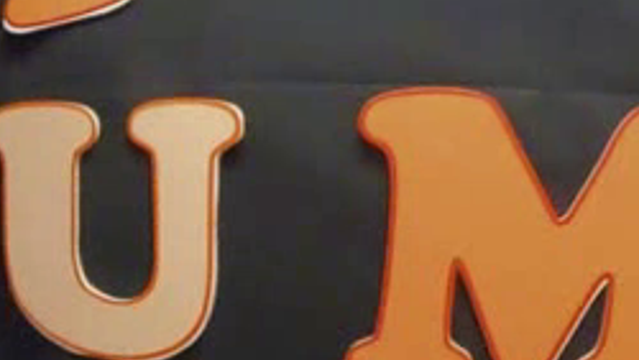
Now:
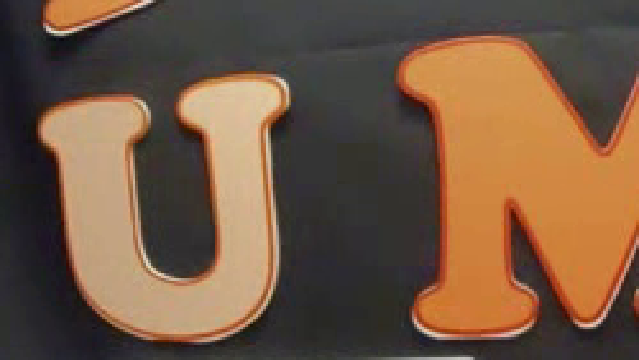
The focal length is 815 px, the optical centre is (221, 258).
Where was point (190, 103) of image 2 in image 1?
[142, 120]
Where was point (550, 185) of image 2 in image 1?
[501, 248]
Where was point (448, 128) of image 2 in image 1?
[403, 178]
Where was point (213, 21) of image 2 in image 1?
[176, 36]
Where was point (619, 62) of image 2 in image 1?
[589, 129]
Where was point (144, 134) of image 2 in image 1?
[92, 145]
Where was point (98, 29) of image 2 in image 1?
[57, 31]
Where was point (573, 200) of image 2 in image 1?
[522, 266]
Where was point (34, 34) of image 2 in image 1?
out of view
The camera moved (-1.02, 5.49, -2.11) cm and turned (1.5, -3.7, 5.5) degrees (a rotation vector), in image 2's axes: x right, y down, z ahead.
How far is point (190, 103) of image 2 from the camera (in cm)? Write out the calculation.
In image 1: (142, 120)
Lens distortion: too large to triangulate
Estimated depth ≈ 89.1 cm
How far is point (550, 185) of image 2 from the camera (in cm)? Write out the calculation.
In image 1: (501, 248)
Lens distortion: too large to triangulate
Estimated depth ≈ 68.8 cm
